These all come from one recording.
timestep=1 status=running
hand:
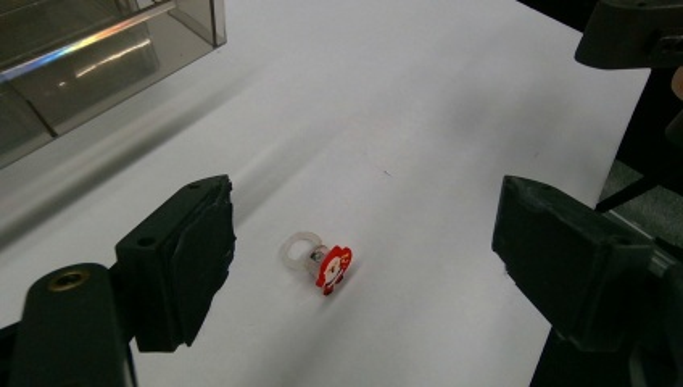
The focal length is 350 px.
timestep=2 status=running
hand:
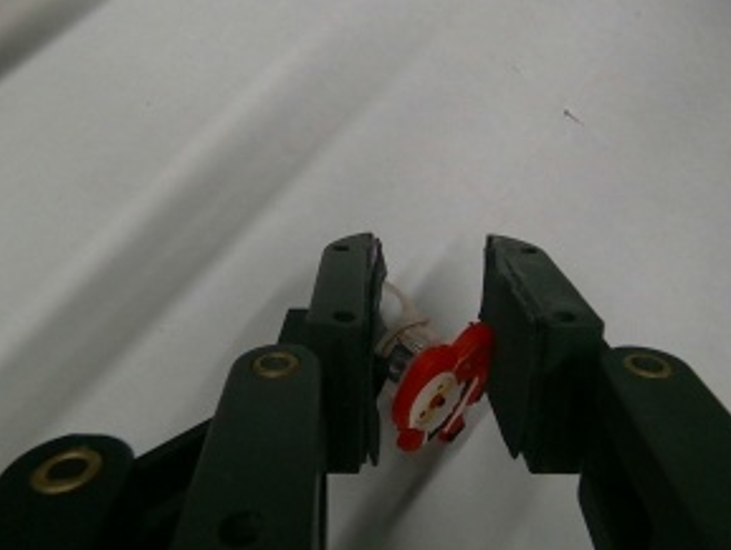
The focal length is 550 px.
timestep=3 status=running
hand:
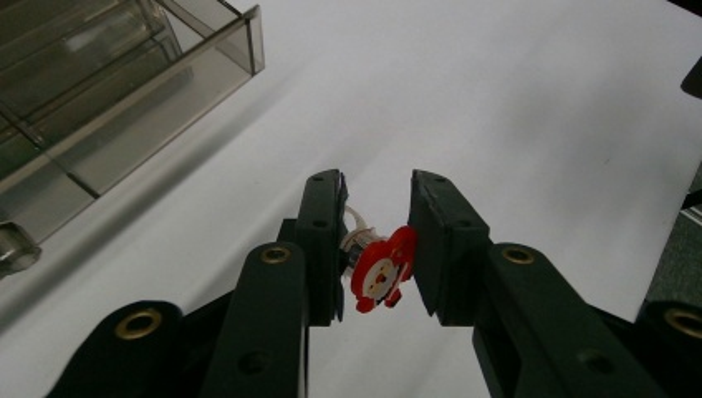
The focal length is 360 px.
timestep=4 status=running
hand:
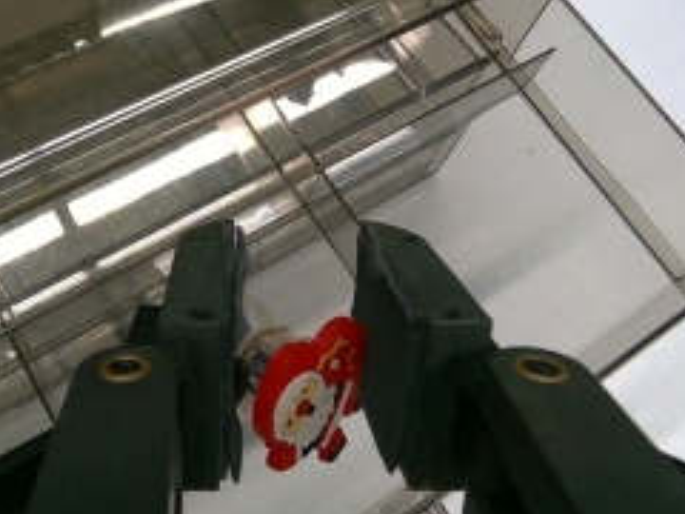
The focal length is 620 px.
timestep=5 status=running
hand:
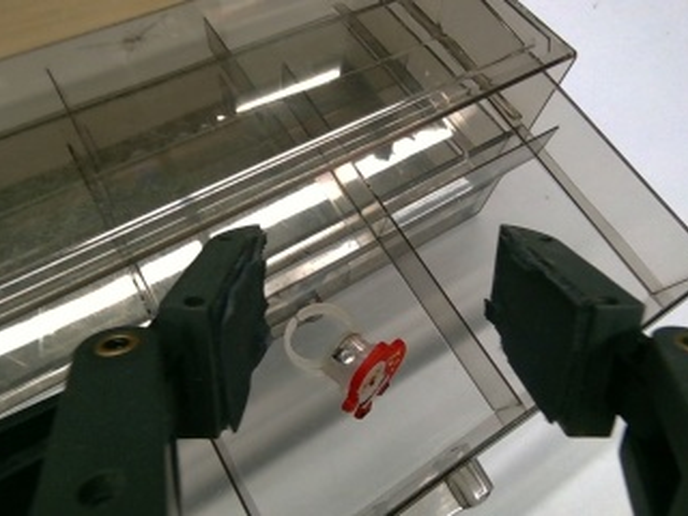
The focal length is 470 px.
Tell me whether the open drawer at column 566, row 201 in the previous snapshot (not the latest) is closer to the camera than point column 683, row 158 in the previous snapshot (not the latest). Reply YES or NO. NO.
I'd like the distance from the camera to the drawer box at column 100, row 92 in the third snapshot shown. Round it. The depth is 0.18 m.
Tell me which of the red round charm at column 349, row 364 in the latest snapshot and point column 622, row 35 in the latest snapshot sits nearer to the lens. It's the red round charm at column 349, row 364 in the latest snapshot.
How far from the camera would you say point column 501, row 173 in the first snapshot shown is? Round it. Maybe 0.24 m.
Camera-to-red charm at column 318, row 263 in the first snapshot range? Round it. I'd estimate 0.17 m.
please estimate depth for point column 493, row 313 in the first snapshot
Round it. I'd say 0.18 m.
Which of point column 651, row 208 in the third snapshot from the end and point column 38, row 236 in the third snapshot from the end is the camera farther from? Point column 651, row 208 in the third snapshot from the end.
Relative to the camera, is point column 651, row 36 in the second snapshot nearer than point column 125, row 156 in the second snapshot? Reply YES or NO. NO.
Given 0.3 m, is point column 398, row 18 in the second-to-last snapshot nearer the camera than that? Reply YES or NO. YES.
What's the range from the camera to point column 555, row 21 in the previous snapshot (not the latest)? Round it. Its depth is about 0.16 m.
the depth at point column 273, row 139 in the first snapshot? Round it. The camera is 0.22 m from point column 273, row 139 in the first snapshot.
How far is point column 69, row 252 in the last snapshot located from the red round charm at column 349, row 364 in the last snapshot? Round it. ~0.07 m
